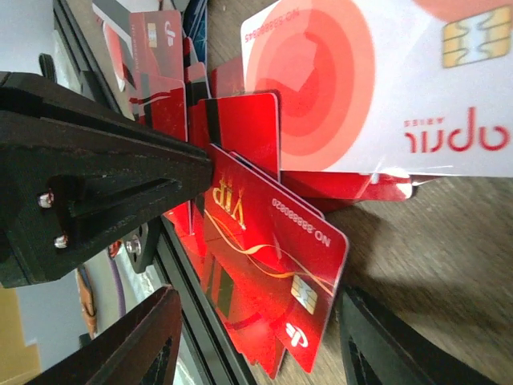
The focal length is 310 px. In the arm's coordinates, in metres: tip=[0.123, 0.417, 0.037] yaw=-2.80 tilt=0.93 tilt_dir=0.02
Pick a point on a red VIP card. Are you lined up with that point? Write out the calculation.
Red VIP card: at (227, 78)
Spot straight below the gripper: (296, 290)
Gap right in the image: about -0.046 m
Gap up in the image: about 0.075 m
Image right, in the arm's axes = (cos(yaw), sin(yaw)) = (cos(-2.80), sin(-2.80)) = (-0.942, -0.335)
Image up, in the arm's axes = (-sin(yaw), cos(yaw)) = (0.335, -0.942)
Move = gap right * image right + gap up * image up = -0.046 * (-0.942, -0.335) + 0.075 * (0.335, -0.942) = (0.068, -0.055) m
Target = tip + move = (0.123, 0.417) + (0.068, -0.055) = (0.191, 0.362) m
Length of the move = sqrt(0.068^2 + (-0.055)^2) = 0.087 m
Lined up (within 0.02 m)? 0.087 >= 0.02, so no
